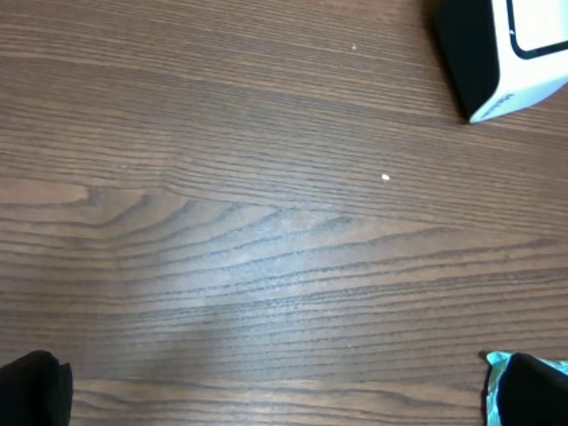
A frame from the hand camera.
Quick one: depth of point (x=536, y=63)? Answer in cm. 32.4cm
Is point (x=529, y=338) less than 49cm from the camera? Yes
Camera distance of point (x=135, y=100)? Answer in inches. 12.1in
